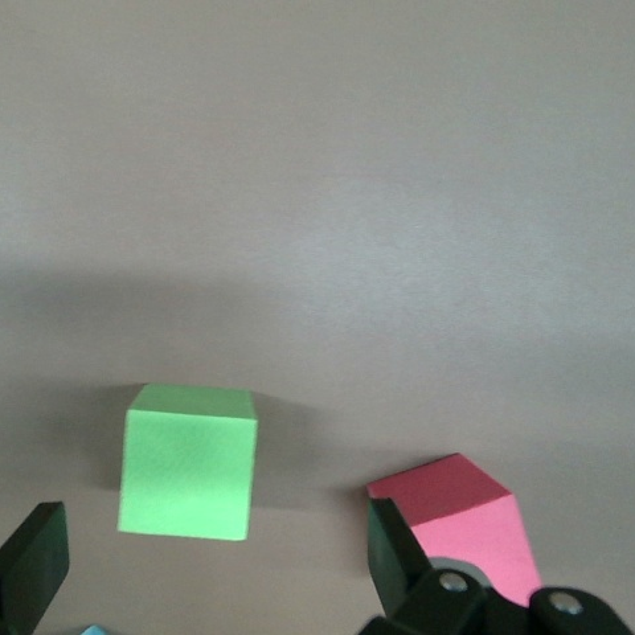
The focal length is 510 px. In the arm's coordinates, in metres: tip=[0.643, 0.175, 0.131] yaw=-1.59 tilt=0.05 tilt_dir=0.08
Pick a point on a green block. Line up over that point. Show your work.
Green block: at (188, 457)
Where the gripper would land: (228, 435)
Gap right in the image ≈ -0.019 m
Gap up in the image ≈ -0.009 m
Image right, in the arm's axes = (cos(yaw), sin(yaw)) = (cos(-1.59), sin(-1.59)) = (-0.019, -1.000)
Image up, in the arm's axes = (-sin(yaw), cos(yaw)) = (1.000, -0.019)
Move = gap right * image right + gap up * image up = -0.019 * (-0.019, -1.000) + (-0.009) * (1.000, -0.019) = (-0.009, 0.019) m
New position = tip + move = (0.643, 0.175) + (-0.009, 0.019) = (0.634, 0.194) m
Distance to move = sqrt((-0.009)^2 + 0.019^2) = 0.021 m
Lined up before moving (within 0.02 m)? 0.021 >= 0.02, so no
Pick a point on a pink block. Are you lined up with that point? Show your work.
Pink block: at (462, 515)
Where the gripper would land: (228, 435)
Gap right in the image ≈ 0.113 m
Gap up in the image ≈ -0.041 m
Image right, in the arm's axes = (cos(yaw), sin(yaw)) = (cos(-1.59), sin(-1.59)) = (-0.019, -1.000)
Image up, in the arm's axes = (-sin(yaw), cos(yaw)) = (1.000, -0.019)
Move = gap right * image right + gap up * image up = 0.113 * (-0.019, -1.000) + (-0.041) * (1.000, -0.019) = (-0.043, -0.112) m
New position = tip + move = (0.643, 0.175) + (-0.043, -0.112) = (0.600, 0.063) m
Distance to move = sqrt((-0.043)^2 + (-0.112)^2) = 0.120 m
Lined up (within 0.02 m)? 0.120 >= 0.02, so no
